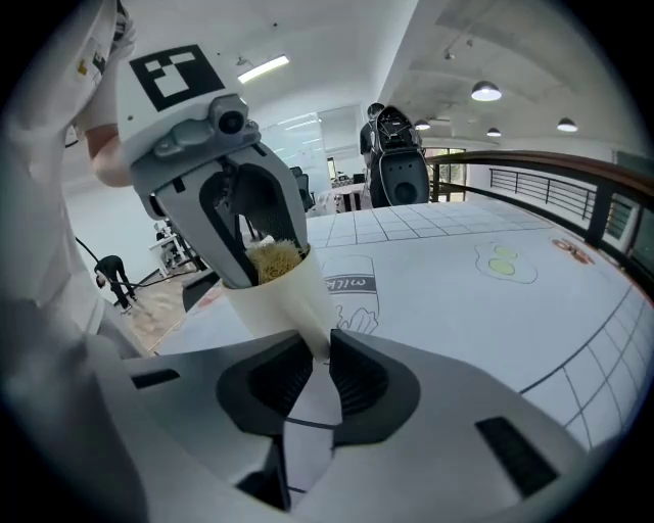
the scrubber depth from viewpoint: 4.2 inches
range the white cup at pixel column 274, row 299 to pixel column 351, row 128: 216.1 inches
